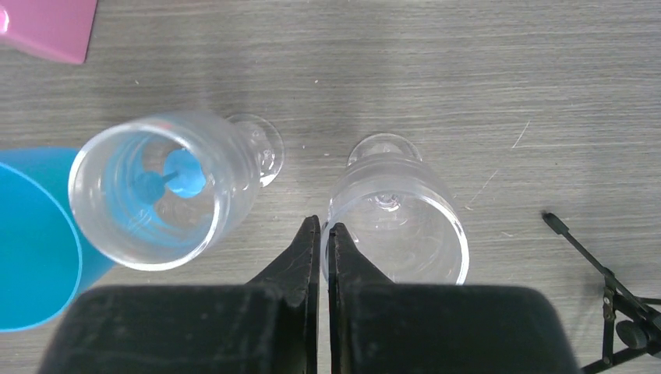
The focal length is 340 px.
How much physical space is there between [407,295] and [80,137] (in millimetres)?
354

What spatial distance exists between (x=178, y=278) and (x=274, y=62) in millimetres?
222

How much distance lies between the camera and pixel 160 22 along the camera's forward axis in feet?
0.919

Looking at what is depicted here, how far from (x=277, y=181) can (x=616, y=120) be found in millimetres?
317

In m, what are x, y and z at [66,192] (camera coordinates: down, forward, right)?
(0.002, 0.146, -0.116)

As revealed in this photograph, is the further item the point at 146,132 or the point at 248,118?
the point at 248,118

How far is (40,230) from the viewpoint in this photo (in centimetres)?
20.4

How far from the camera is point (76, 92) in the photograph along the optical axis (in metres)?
0.289

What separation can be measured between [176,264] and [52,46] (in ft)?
0.768

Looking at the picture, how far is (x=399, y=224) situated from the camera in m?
0.163

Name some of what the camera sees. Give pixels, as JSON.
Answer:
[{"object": "clear glass", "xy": [156, 202]}, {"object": "wine glass", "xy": [401, 230]}]

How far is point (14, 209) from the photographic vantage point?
0.630 feet

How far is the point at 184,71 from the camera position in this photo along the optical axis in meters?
0.288

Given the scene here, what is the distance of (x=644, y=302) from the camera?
302 mm

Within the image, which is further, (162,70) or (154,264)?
(162,70)

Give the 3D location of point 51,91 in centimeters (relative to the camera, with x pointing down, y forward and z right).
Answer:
(-8.3, 28.8, -24.3)

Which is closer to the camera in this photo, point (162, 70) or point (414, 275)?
point (414, 275)

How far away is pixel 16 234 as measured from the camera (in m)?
0.191
